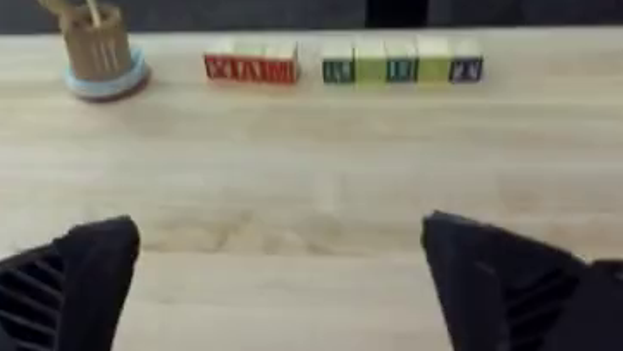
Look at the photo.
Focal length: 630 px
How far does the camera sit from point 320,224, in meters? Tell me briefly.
The range from the camera to point 320,224 is 0.489 meters.
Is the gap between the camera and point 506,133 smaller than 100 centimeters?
Yes
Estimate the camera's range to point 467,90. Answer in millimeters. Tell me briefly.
From where the picture was taken, point 467,90 is about 607 millimeters away.
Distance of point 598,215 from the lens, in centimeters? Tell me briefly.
Relative to the camera, point 598,215 sits at a depth of 48.9 centimeters.
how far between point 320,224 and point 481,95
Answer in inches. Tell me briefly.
Point 481,95 lies at a distance from point 320,224 of about 8.7 inches.
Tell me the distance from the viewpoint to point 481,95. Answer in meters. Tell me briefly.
Point 481,95 appears at a camera distance of 0.602 meters.
